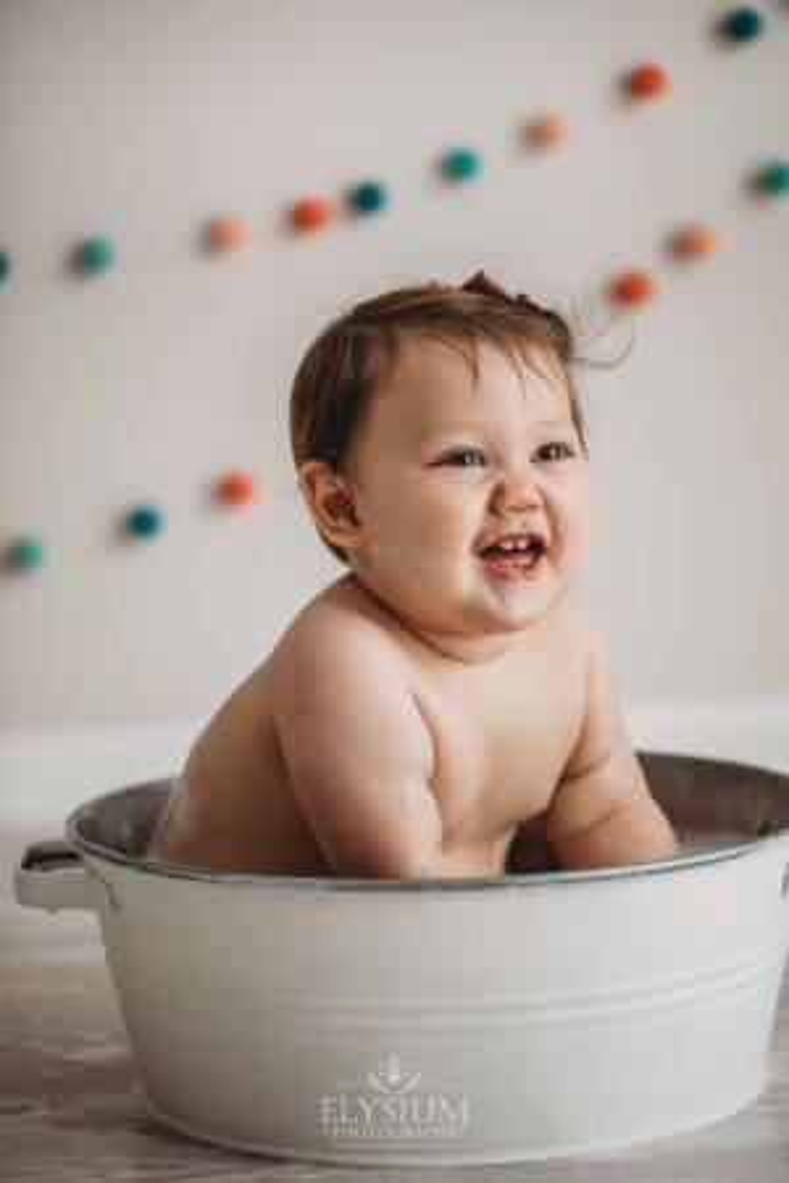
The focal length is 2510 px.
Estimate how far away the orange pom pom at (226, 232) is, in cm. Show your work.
Opposite edges: (203, 234), (244, 234)
Physical size ≈ 2.7 cm
Size in the image = 244 - 203 = 41 px
Depth = focal length × physical size / size in the image = 2510 × 2.7 / 41 = 165.3 cm
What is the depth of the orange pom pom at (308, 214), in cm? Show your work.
Opposite edges: (289, 214), (332, 214)
Physical size ≈ 2.8 cm
Size in the image = 332 - 289 = 43 px
Depth = focal length × physical size / size in the image = 2510 × 2.8 / 43 = 163.4 cm
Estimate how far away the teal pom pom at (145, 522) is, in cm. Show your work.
Opposite edges: (124, 522), (162, 522)
Physical size ≈ 2.5 cm
Size in the image = 162 - 124 = 38 px
Depth = focal length × physical size / size in the image = 2510 × 2.5 / 38 = 165.1 cm
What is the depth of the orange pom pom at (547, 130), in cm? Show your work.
Opposite edges: (527, 131), (567, 131)
Physical size ≈ 2.6 cm
Size in the image = 567 - 527 = 40 px
Depth = focal length × physical size / size in the image = 2510 × 2.6 / 40 = 163.2 cm
